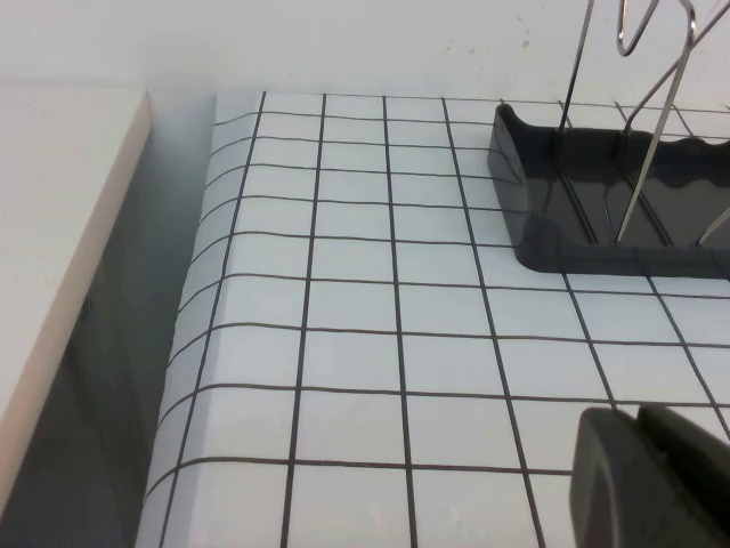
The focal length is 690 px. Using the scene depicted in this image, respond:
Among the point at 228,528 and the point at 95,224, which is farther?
the point at 95,224

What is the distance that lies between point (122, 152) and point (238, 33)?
0.140 meters

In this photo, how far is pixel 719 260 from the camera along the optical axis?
0.414 meters

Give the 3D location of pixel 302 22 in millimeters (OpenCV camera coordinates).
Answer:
(-46, -209, 555)

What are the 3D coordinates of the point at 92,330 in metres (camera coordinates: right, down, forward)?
(-0.265, 0.047, 0.685)

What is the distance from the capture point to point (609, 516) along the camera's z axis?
0.277 feet

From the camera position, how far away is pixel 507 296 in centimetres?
38.9

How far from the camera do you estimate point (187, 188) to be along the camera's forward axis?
639mm

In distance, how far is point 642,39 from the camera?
0.579 m

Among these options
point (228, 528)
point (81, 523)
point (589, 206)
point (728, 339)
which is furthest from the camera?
point (81, 523)

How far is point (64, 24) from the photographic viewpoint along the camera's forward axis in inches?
21.43

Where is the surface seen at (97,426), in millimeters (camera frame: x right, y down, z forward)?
(-280, 152, 738)

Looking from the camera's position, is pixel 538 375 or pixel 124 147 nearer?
pixel 538 375

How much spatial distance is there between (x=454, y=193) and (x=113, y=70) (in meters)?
0.305

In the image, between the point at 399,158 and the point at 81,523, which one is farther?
the point at 81,523

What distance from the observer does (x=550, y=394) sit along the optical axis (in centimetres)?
33.3

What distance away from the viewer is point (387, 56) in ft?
1.889

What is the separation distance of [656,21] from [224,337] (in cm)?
45.2

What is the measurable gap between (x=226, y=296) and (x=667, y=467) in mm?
308

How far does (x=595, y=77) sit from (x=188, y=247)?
0.405m

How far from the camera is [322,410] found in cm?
31.7

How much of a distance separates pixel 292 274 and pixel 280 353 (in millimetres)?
64

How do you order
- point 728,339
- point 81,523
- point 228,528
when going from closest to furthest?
point 228,528, point 728,339, point 81,523
